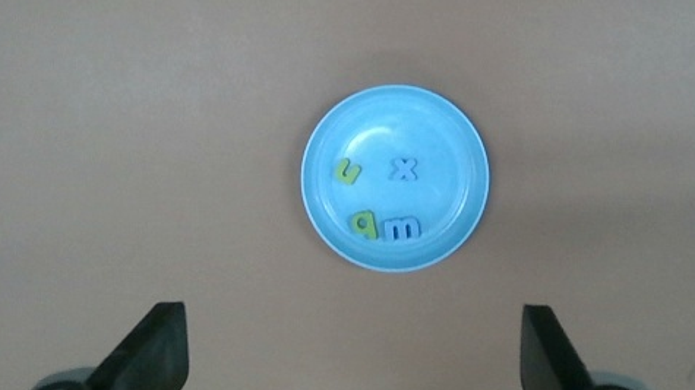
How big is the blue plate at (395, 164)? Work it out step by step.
Physical span ≈ 19.9 cm
Edge pixels: (395, 85), (395, 270)
Apparent span = 270 - 85 = 185 px
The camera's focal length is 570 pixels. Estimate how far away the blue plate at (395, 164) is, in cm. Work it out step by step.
Distance = focal length × physical span / apparent span = 570 × 19.9 / 185 = 61.3 cm
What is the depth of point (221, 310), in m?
0.627
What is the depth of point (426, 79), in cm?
62.7
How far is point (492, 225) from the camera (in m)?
0.633
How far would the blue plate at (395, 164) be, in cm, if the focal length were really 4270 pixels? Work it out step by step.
Distance = focal length × physical span / apparent span = 4270 × 19.9 / 185 = 459.3 cm
